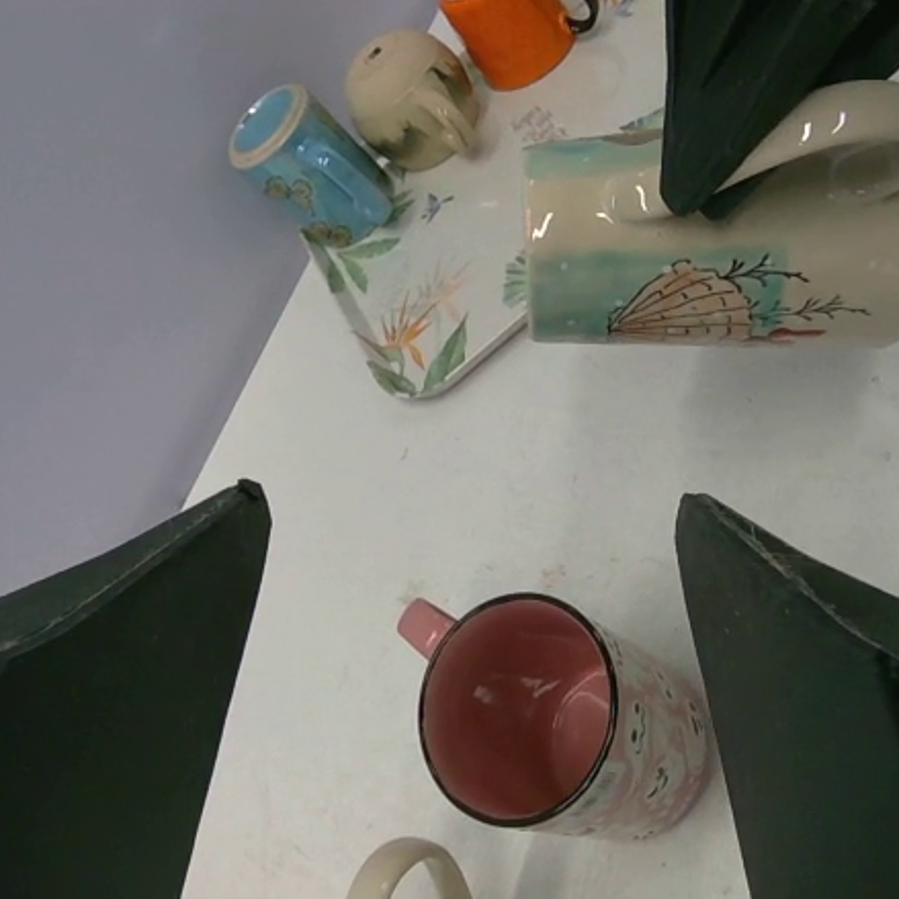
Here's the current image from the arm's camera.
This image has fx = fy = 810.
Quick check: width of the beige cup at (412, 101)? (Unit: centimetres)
9.8 cm.

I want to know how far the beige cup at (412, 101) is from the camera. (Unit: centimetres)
62.1 cm.

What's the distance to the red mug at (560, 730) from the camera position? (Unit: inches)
15.7 in.

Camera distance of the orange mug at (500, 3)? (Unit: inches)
24.1 in.

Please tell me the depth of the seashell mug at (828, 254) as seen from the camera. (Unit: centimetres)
26.5 cm.

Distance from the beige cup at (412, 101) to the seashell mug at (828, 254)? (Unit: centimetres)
44.0 cm.

